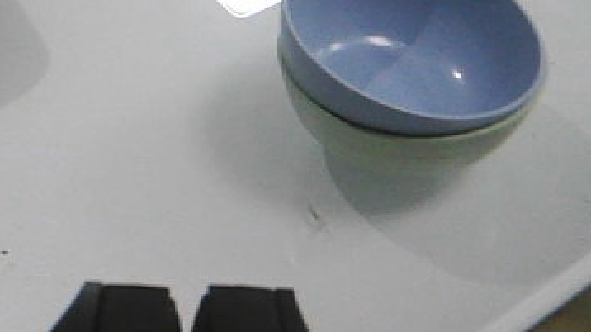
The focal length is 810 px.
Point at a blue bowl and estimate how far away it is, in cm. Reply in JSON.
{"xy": [398, 38], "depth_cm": 46.7}
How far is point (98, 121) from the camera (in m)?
0.482
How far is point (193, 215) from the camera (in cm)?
42.7
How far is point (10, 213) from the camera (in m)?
0.438
